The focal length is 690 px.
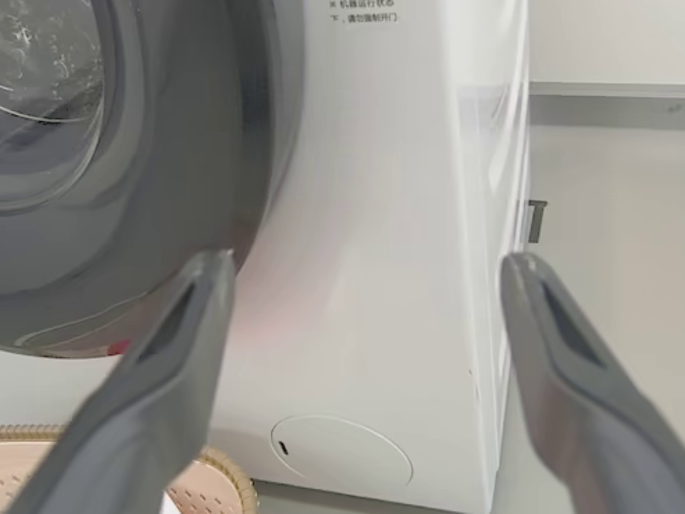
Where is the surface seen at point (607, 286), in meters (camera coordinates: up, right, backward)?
(-0.030, 0.266, -0.693)

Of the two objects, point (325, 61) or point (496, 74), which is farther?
point (496, 74)

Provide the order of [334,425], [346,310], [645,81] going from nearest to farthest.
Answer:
[346,310], [334,425], [645,81]

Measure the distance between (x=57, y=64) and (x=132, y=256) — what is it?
0.12 metres

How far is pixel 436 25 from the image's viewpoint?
0.26 metres

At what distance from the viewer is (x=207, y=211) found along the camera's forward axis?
31.7cm

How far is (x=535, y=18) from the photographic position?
0.81 metres

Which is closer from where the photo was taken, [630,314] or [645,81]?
[630,314]

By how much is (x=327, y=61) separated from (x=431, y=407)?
0.24m

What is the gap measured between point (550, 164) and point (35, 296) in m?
0.65

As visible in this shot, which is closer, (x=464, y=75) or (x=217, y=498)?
(x=464, y=75)

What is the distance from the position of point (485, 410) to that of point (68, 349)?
25.8 centimetres

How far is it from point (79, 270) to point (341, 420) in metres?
0.20

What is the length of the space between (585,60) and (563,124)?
0.11 meters

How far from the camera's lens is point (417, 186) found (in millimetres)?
315

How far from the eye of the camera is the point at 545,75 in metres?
0.86

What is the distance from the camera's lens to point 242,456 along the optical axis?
0.53m

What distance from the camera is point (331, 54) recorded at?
27.9 cm

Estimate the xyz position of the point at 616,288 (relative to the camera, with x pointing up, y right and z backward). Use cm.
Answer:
(-3.1, 27.4, -69.1)

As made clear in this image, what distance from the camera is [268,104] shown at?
271mm

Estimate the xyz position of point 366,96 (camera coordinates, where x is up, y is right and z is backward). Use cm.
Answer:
(6.9, 1.0, -28.9)

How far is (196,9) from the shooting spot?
0.25m

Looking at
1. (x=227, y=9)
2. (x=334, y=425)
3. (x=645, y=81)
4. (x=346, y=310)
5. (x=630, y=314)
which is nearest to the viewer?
(x=227, y=9)
